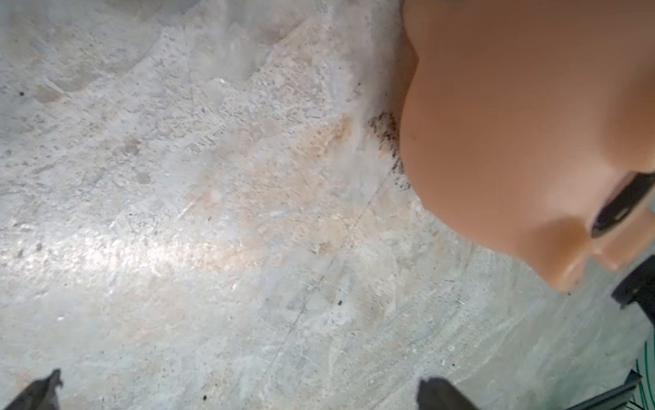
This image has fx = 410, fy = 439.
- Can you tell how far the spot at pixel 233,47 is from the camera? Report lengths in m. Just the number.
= 0.154
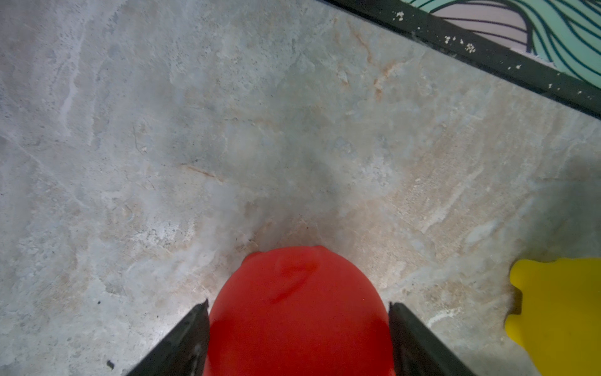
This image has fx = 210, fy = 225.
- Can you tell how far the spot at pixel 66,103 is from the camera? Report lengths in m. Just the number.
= 0.141
